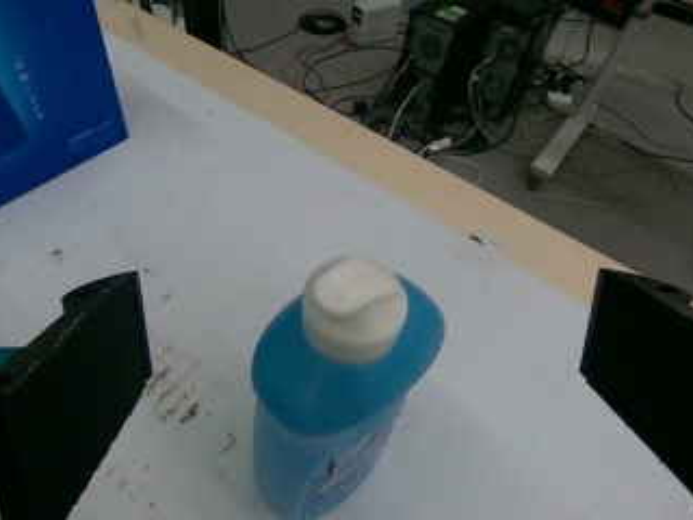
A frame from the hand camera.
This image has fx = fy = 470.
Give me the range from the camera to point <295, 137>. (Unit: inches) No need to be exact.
Somewhere near 20 in.
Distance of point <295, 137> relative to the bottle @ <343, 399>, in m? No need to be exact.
Approximately 0.40 m.
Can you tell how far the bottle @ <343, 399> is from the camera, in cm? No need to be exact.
Looks like 15 cm.
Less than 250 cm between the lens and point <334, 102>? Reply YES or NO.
YES
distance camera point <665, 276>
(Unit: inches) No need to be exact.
About 55 in from the camera.
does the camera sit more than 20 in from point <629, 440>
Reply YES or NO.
NO
